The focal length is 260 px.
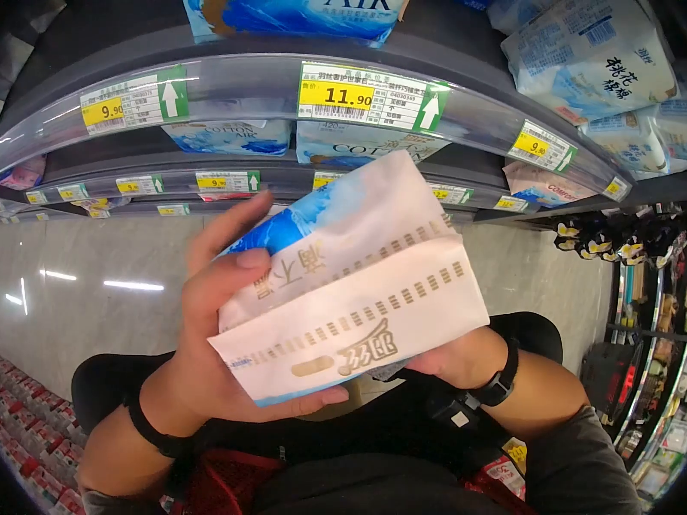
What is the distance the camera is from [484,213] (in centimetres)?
66.0

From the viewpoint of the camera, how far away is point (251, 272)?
0.339ft

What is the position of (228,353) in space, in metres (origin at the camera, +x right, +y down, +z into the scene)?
(-0.055, 0.046, 0.111)

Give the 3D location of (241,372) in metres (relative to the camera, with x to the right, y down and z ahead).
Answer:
(-0.049, 0.056, 0.112)

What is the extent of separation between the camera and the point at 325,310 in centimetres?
9.6

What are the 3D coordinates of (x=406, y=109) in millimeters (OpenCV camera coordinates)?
(40, -94, 146)

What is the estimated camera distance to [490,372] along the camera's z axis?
0.206m

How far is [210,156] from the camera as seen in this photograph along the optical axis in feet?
0.979

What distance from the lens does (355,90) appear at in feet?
0.438

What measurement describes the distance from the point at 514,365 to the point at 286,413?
0.717ft

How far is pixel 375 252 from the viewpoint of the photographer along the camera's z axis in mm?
93

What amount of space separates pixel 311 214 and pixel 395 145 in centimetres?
18.1

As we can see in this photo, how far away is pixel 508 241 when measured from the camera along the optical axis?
85.4cm

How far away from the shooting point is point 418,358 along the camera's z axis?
0.215 metres
